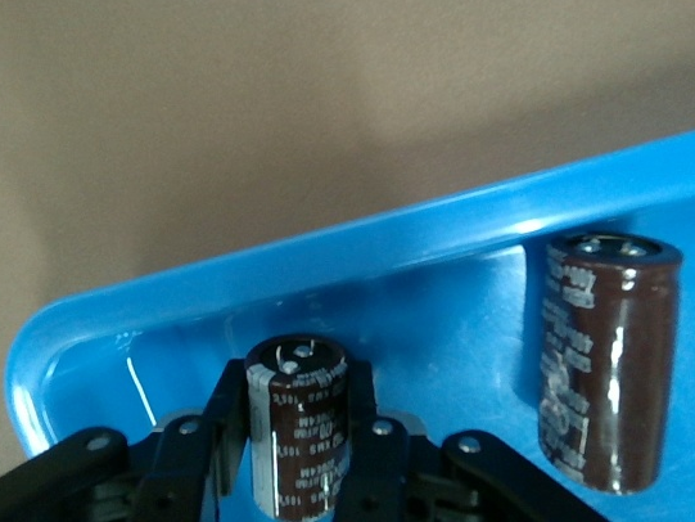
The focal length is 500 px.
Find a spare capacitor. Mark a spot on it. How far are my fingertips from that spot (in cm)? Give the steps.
Where the fingertips would meet: at (297, 407), depth ≈ 16.4 cm
Spare capacitor: at (609, 355), depth ≈ 12.0 cm
Forward = object depth - fingertip depth = 12.0 - 16.4 = -4.4 cm
Right of the fingertips ≈ 7.9 cm
Down from the fingertips ≈ -2.9 cm
Total distance = √(forward² + right² + down²) = √((-4.4)² + 7.9² + (-2.9)²) = 9.5 cm
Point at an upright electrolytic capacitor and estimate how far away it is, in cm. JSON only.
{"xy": [294, 421], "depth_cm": 13.0}
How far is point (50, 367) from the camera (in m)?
0.140
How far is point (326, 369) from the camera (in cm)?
13.5
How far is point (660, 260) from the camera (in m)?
0.116
